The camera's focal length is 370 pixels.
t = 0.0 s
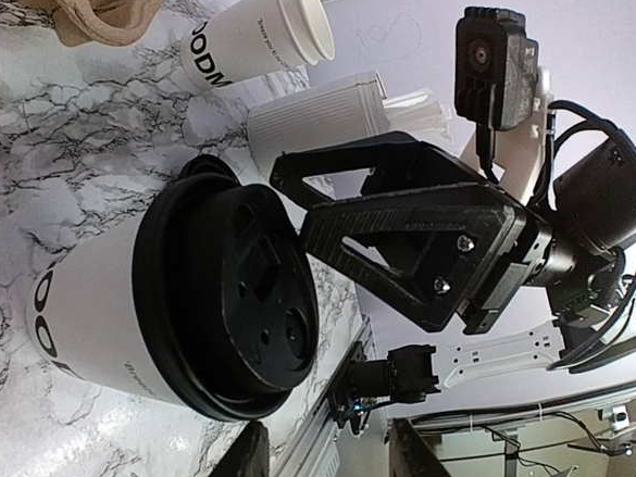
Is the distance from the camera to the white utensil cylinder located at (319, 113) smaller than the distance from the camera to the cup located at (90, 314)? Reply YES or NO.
NO
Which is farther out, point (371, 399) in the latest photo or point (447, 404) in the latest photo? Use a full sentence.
Between point (371, 399) in the latest photo and point (447, 404) in the latest photo, the more distant from the lens is point (447, 404) in the latest photo.
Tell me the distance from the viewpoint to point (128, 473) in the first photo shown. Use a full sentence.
Along the camera's viewing axis, point (128, 473) in the first photo shown is 165 millimeters out.
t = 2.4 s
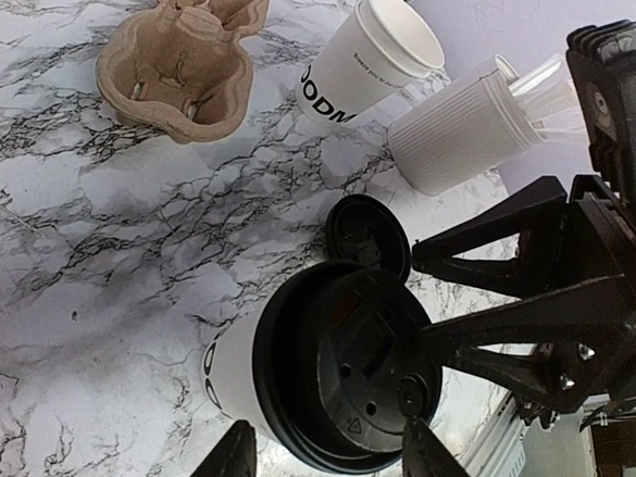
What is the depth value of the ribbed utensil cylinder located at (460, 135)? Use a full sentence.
The distance between the lens and the ribbed utensil cylinder located at (460, 135) is 340 millimeters.
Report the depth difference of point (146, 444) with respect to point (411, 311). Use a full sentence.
The depth of point (146, 444) exceeds that of point (411, 311) by 24 millimeters.
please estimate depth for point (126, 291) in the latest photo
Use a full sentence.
Along the camera's viewing axis, point (126, 291) in the latest photo is 198 millimeters out.
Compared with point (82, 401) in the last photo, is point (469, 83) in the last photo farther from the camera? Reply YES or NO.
YES
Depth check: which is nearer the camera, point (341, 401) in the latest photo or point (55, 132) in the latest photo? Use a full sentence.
When point (341, 401) in the latest photo and point (55, 132) in the latest photo are compared by distance to the camera, the closer is point (341, 401) in the latest photo.
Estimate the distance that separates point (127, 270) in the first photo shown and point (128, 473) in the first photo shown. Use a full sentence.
Measured in 3D, the distance from point (127, 270) in the first photo shown to point (128, 473) in the first photo shown is 157 millimeters.
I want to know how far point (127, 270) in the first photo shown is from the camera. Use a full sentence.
The z-distance from the camera to point (127, 270) in the first photo shown is 95 millimeters.
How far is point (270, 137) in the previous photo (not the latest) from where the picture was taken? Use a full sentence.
From the look of it, point (270, 137) in the previous photo (not the latest) is 393 millimeters from the camera.
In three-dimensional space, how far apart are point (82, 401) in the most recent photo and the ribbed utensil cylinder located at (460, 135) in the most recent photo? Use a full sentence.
Point (82, 401) in the most recent photo and the ribbed utensil cylinder located at (460, 135) in the most recent photo are 380 millimeters apart.
